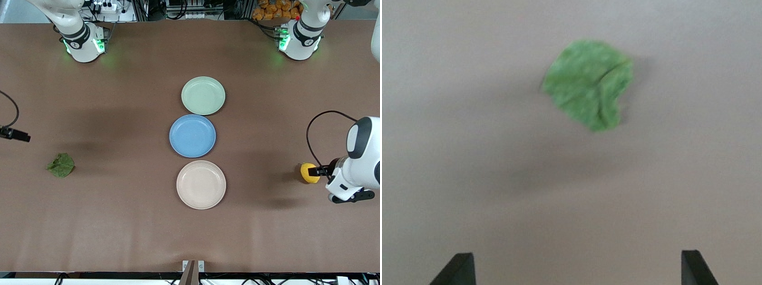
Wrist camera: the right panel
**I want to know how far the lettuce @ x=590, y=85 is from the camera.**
It's about 40.4 centimetres away.

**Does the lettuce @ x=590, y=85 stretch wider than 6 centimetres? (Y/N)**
Y

